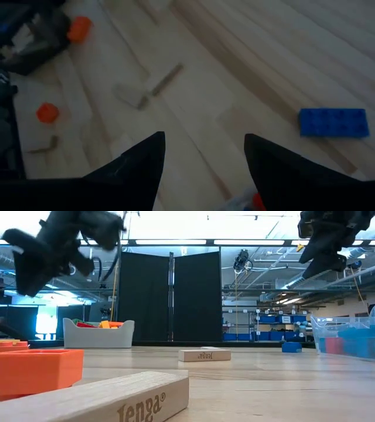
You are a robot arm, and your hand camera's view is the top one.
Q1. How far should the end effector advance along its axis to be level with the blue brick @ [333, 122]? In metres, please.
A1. About 0.104 m.

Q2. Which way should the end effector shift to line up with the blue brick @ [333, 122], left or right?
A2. Right.

